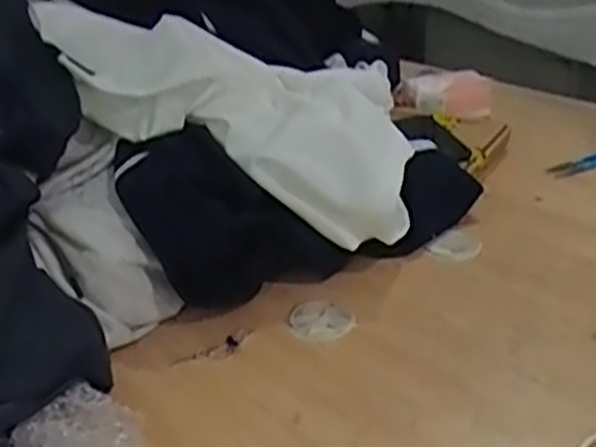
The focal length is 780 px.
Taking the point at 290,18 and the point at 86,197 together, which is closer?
the point at 86,197

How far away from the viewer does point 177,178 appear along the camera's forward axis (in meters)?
0.75

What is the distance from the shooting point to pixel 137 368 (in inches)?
27.66

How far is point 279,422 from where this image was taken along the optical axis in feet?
2.05

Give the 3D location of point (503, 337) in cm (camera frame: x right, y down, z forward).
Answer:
(18.9, 10.5, 71.6)

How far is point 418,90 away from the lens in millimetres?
1180

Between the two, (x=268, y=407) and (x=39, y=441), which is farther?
(x=268, y=407)

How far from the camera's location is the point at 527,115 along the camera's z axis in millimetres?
1139

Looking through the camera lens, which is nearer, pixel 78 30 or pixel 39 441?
pixel 39 441

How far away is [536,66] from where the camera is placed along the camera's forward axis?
7.110ft

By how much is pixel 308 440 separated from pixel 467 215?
1.330 feet

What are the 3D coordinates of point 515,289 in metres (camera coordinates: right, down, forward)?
(0.217, 0.066, 0.780)

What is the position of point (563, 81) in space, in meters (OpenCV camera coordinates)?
(0.725, -0.389, 2.138)

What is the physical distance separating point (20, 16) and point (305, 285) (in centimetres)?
39.4

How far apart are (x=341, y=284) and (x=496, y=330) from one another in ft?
0.54

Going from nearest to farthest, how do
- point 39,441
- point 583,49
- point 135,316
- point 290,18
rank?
point 39,441 → point 135,316 → point 290,18 → point 583,49

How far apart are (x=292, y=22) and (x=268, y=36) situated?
48mm

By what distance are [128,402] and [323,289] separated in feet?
0.81

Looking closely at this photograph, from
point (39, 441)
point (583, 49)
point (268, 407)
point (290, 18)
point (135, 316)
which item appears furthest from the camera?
point (583, 49)

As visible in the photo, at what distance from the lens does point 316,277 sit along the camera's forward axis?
808mm

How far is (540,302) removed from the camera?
0.76 m

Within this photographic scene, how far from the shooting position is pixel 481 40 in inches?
87.83

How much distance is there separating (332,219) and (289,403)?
0.629 feet
